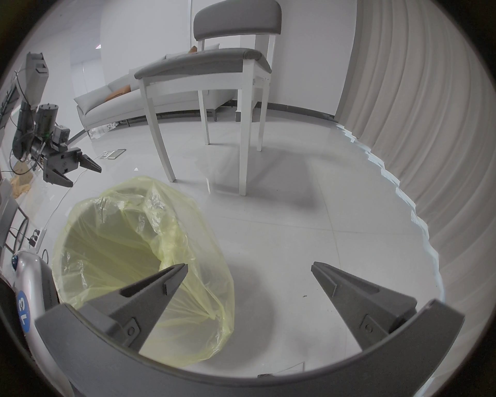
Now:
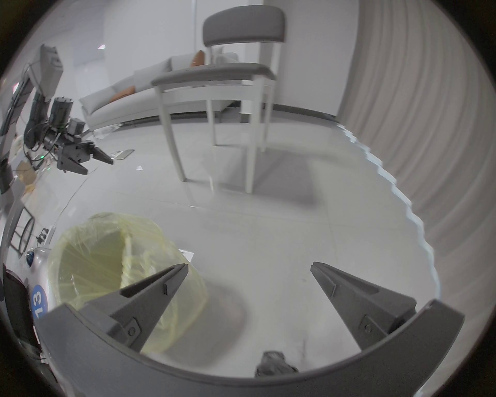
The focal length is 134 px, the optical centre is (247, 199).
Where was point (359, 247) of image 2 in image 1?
[364, 254]
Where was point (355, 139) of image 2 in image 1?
[355, 139]
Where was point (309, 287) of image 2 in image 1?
[309, 301]
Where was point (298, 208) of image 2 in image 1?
[297, 211]
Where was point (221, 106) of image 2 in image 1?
[214, 103]
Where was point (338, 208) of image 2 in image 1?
[340, 211]
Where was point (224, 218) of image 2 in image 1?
[214, 223]
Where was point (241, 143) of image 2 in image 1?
[236, 141]
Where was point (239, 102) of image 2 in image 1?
[235, 101]
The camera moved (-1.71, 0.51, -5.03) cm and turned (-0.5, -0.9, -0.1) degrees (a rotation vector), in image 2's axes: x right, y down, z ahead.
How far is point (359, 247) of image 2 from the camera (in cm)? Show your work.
Same point in image 1: (364, 254)
Lens distortion: too large to triangulate
Estimated depth ≈ 39.5 cm
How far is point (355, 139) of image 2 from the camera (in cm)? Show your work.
Same point in image 1: (355, 139)
Lens distortion: too large to triangulate
Estimated depth ≈ 114.3 cm
